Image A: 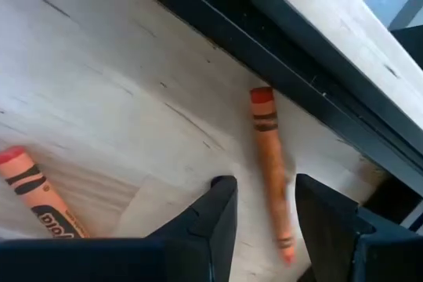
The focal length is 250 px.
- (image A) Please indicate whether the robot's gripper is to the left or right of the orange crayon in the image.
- right
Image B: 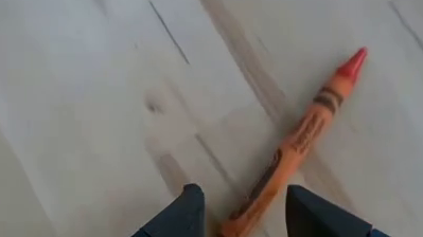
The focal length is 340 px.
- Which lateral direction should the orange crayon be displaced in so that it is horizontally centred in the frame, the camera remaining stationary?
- left
